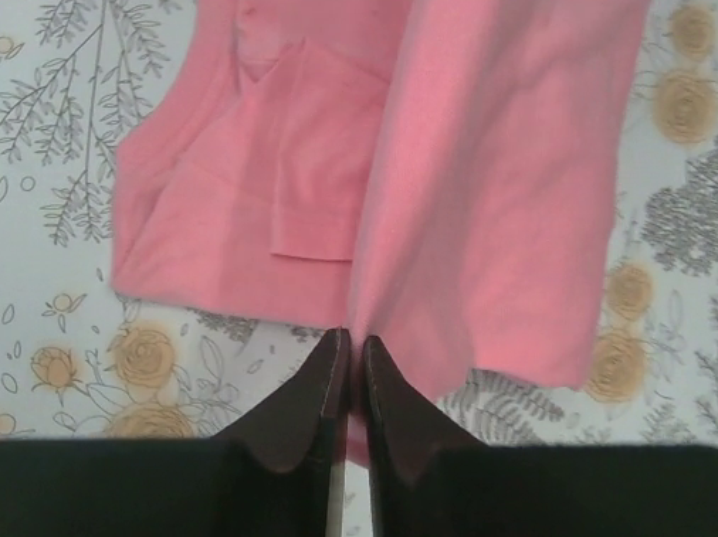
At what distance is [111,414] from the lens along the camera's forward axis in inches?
9.95

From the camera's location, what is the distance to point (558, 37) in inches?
10.51

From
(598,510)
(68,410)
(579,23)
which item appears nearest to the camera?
(598,510)

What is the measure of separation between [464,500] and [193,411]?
0.801 feet

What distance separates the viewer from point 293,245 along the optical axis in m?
0.26

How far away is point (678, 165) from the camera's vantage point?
0.993 feet

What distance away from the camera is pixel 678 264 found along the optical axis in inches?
11.91

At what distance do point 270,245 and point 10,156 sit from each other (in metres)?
0.12

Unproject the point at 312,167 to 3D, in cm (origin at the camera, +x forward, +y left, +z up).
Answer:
(25.5, 2.1, 4.6)

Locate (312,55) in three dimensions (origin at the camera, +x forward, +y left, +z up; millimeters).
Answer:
(256, 21, 97)

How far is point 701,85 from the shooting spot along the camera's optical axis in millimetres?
305

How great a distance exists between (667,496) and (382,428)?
0.05 metres

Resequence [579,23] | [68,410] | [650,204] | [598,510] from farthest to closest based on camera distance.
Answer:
1. [650,204]
2. [579,23]
3. [68,410]
4. [598,510]

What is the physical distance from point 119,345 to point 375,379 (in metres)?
0.19

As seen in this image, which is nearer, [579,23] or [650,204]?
[579,23]

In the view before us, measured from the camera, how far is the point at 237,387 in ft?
0.86

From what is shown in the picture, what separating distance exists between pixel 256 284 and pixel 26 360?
10.8 centimetres

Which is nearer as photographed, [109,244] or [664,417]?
[109,244]

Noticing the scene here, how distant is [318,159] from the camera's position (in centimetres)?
25.6

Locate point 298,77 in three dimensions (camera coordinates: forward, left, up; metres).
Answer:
(0.254, 0.027, 0.087)

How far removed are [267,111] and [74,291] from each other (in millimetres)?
119

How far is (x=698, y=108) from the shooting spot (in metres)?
0.30
